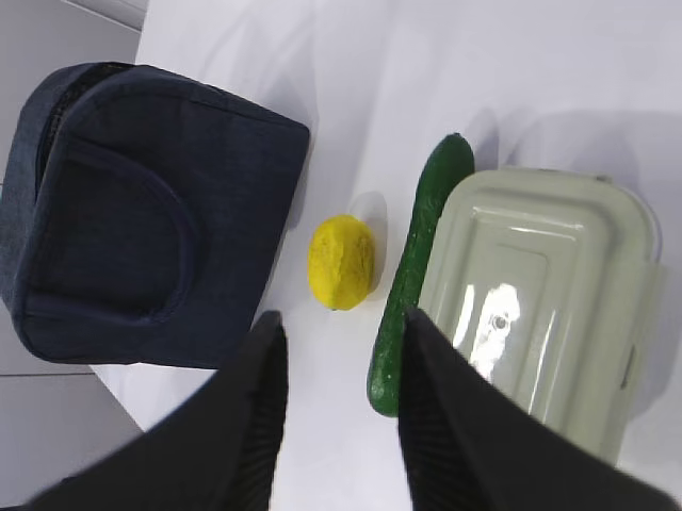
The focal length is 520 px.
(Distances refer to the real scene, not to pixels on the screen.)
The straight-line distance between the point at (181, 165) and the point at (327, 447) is 0.237 metres.
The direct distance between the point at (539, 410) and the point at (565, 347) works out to 0.029 metres.
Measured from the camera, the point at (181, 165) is 0.397 metres away.
